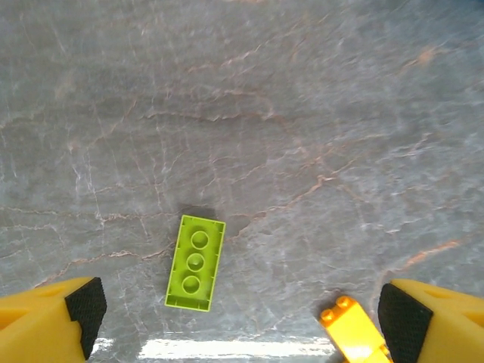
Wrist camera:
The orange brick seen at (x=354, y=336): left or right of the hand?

Right.

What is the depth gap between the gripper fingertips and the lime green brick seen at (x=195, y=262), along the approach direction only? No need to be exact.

Around 10 centimeters.

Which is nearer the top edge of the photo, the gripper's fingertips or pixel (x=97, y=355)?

The gripper's fingertips.

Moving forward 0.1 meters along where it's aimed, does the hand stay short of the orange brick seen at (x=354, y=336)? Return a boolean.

False

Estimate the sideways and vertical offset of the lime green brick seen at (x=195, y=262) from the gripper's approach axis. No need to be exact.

3 centimeters left, then 7 centimeters down.

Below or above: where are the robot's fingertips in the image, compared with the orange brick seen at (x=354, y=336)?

Above.

